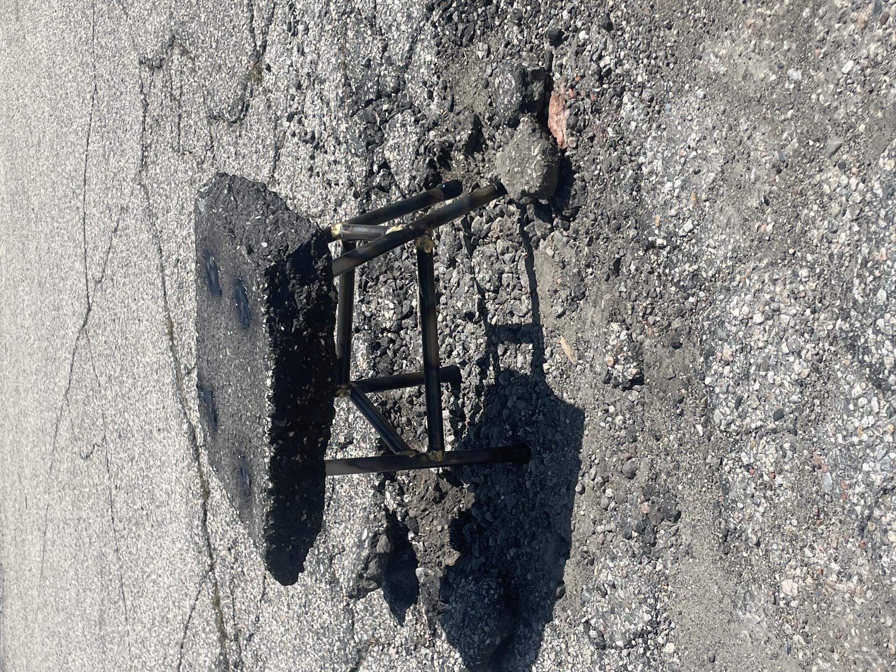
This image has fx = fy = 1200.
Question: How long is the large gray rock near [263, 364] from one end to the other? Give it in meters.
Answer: 0.49

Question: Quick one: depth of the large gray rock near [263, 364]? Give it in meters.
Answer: 1.44

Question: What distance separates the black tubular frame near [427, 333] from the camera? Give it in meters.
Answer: 1.60

